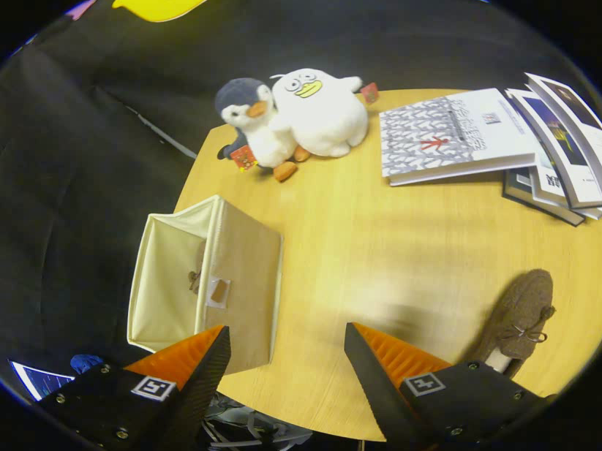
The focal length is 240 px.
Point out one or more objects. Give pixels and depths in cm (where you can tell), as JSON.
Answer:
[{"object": "beige fabric storage box", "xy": [240, 283], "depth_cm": 30.5}, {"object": "brown fuzzy shoe", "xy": [518, 313]}, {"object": "lace bow", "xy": [193, 280]}, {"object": "penguin", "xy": [255, 127], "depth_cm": 38.0}, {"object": "round wooden table", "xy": [397, 256], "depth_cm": 32.4}, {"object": "white duck", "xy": [321, 112], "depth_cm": 34.5}]

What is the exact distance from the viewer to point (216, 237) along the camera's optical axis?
276mm

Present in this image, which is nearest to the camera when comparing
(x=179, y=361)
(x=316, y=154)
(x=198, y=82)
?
(x=179, y=361)

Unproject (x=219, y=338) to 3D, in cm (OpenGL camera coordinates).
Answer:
(-4.8, -7.7, -12.3)

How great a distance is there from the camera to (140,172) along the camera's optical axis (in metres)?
0.820

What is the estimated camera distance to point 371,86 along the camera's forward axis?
362 mm

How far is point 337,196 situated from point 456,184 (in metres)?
0.204

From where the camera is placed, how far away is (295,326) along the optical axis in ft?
1.152

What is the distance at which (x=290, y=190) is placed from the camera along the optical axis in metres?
0.466

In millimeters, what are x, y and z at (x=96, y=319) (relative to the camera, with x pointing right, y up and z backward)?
(-834, -435, -636)

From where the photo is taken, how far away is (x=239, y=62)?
0.465m

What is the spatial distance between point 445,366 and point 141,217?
1073mm

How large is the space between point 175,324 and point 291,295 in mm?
241

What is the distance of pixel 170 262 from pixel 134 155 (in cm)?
71.1

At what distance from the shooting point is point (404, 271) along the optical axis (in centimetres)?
31.1

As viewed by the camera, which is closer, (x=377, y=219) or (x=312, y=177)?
(x=377, y=219)

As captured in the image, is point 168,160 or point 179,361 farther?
point 168,160

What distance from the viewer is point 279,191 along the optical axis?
0.479m
